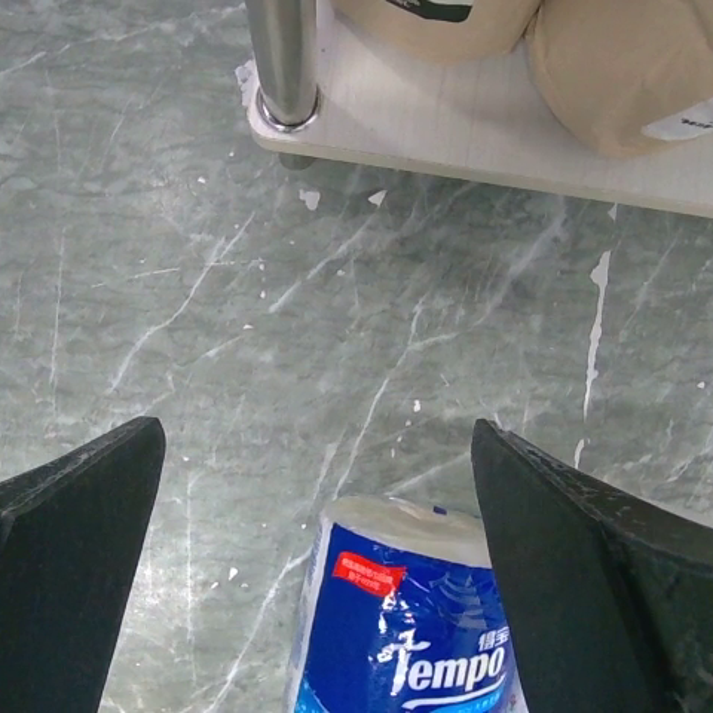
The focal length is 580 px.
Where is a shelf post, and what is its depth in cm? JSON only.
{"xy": [285, 60], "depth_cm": 21.6}
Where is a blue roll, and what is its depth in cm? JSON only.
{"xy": [415, 626], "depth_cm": 23.9}
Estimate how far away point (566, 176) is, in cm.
27.8
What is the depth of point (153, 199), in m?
0.33
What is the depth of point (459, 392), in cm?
34.1
